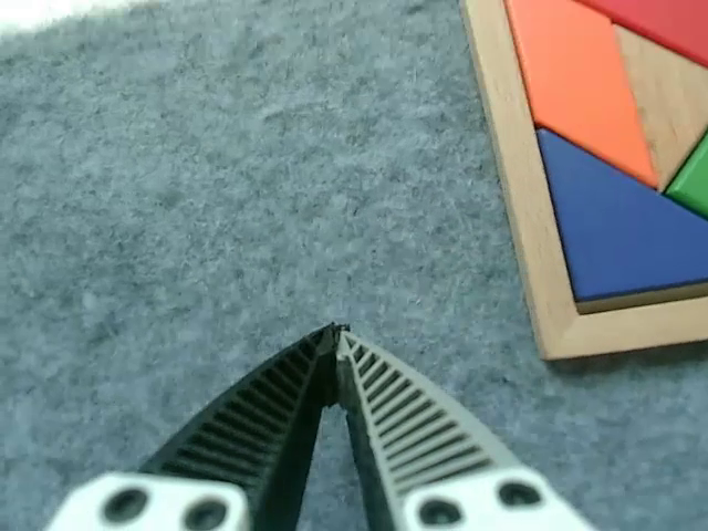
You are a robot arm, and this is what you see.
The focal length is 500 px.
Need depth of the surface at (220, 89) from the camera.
About 5.9 in.
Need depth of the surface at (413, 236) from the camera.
About 5.4 in.
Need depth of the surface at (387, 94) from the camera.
About 5.6 in.
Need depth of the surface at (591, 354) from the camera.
About 4.7 in.
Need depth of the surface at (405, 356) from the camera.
About 5.2 in.
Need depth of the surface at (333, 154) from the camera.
About 5.6 in.
